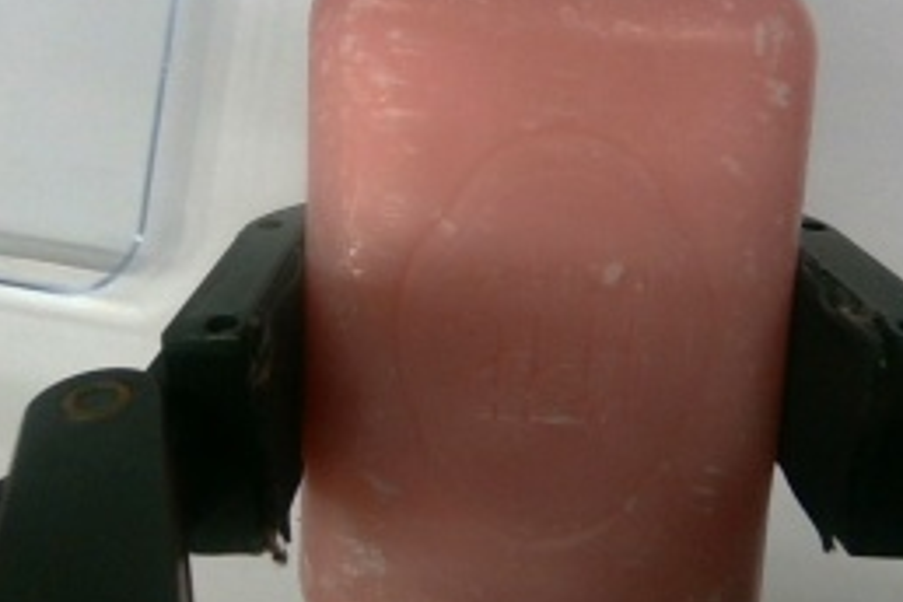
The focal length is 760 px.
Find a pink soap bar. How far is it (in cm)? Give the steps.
Position in the image: (561, 99)
Edge pixels: (310, 296), (786, 307)
Size in the image = √((786 - 310)² + (307 - 296)²) = 476 px
Physical size ≈ 4.5 cm
Depth = focal length × physical size / size in the image = 760 × 4.5 / 476 = 7.2 cm
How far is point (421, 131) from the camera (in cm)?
6.5
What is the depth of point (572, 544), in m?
0.07
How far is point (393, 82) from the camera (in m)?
0.07
